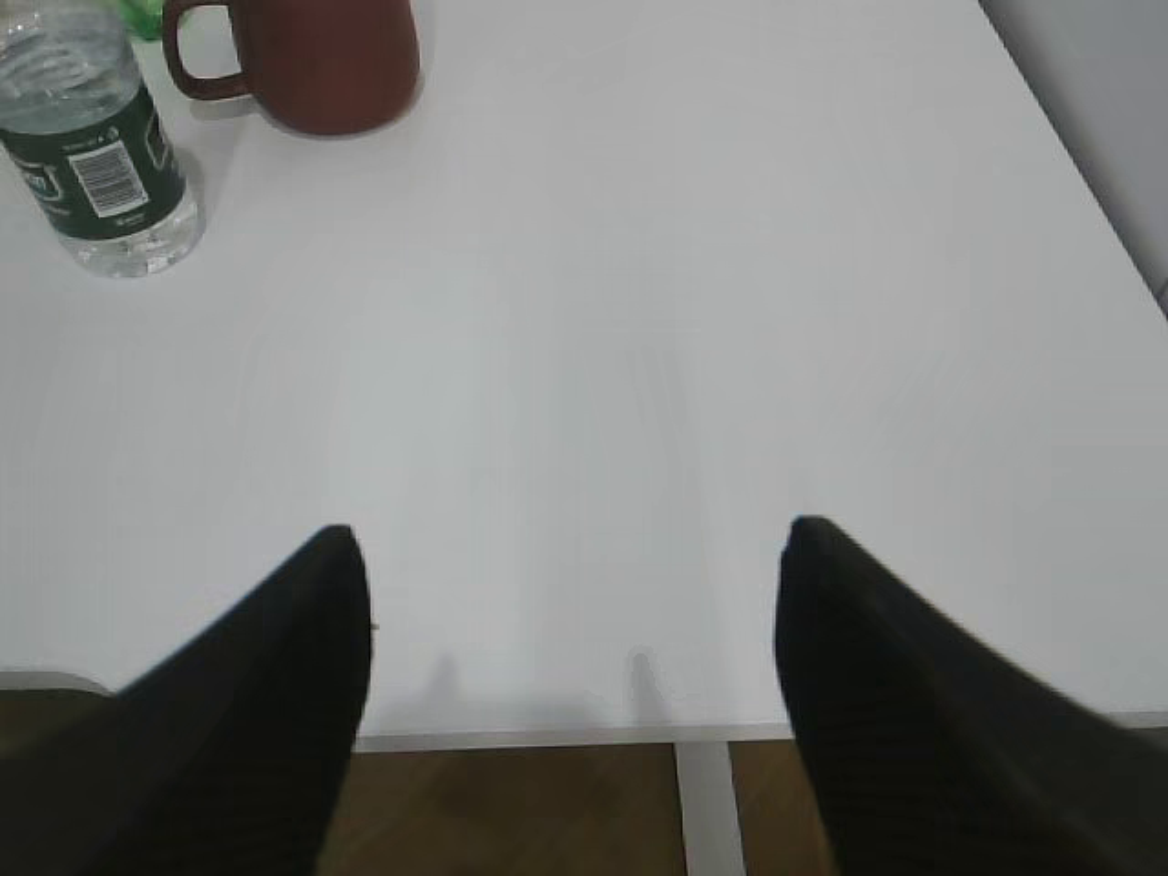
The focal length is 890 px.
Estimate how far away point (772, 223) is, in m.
0.384
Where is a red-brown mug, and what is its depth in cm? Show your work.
Pixel: (331, 64)
Edge pixels: (168, 67), (418, 67)
Apparent span = 418 - 168 = 250 px
True span ~ 11.0 cm
Distance from the camera = focal length * true span / apparent span = 890 * 11.0 / 250 = 39.2 cm
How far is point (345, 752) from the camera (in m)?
0.109
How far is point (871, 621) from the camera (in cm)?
9.2
